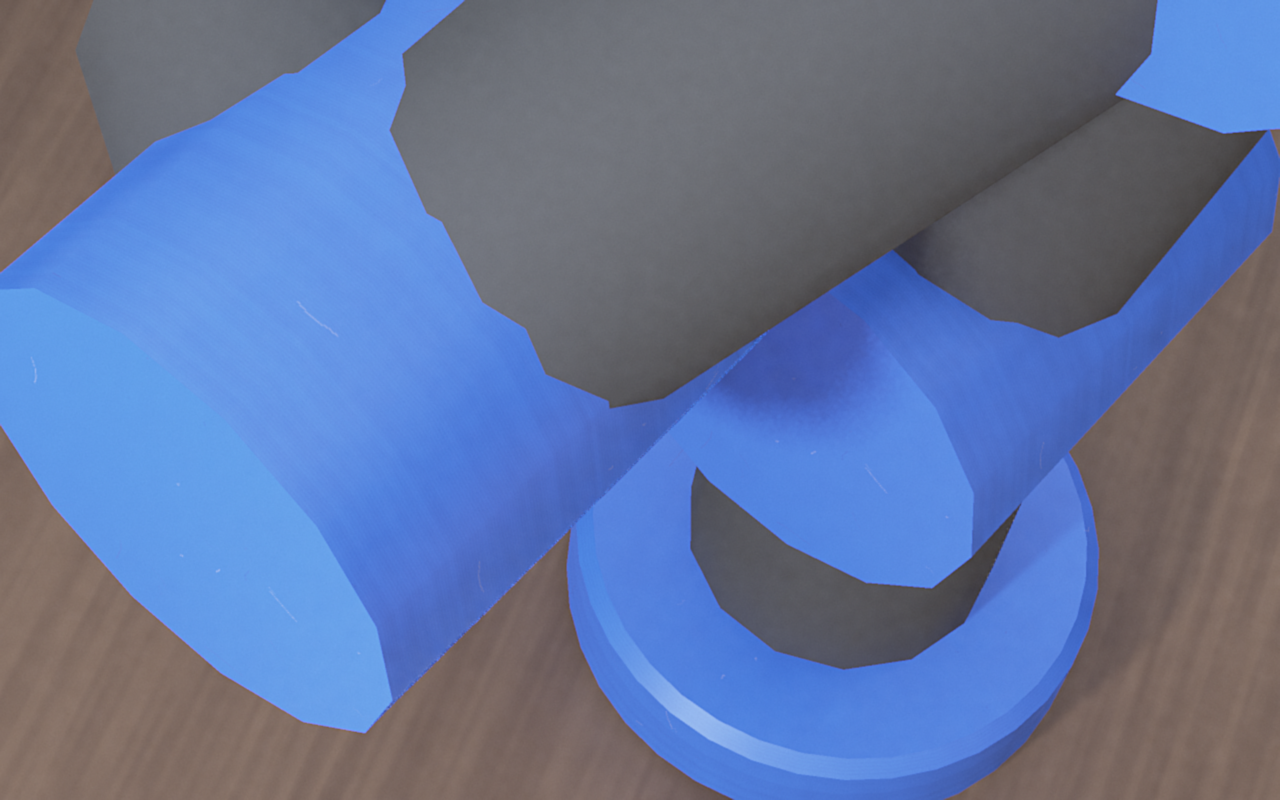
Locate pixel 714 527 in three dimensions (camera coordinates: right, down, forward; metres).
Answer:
(0.019, 0.032, 0.845)

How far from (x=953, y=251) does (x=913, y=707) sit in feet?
0.677

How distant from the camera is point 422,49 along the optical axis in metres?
0.597

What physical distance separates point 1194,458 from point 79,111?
328 millimetres

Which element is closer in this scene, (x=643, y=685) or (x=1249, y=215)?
(x=1249, y=215)

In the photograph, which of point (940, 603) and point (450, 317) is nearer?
point (450, 317)

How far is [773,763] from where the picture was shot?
2.779 ft

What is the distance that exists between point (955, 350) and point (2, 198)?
349 mm

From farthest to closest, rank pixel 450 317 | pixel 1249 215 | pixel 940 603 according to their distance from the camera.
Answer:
1. pixel 940 603
2. pixel 1249 215
3. pixel 450 317

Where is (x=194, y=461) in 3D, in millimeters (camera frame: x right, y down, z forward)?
(-77, 11, 581)

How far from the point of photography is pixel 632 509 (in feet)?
2.867

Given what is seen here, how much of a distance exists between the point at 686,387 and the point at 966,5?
10.6cm

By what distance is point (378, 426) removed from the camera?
1.869 feet

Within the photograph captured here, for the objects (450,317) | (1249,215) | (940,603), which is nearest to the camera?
(450,317)

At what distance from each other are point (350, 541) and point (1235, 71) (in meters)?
0.166

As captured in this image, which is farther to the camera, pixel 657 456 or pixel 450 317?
pixel 657 456

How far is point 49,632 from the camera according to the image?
878mm

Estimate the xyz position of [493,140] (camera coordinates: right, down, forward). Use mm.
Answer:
(-25, -44, 577)

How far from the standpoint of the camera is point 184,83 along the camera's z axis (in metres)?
0.611

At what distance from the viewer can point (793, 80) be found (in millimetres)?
559

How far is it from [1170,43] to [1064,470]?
1.132 ft

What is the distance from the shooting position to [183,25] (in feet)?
2.010

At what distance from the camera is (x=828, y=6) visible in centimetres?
55.5
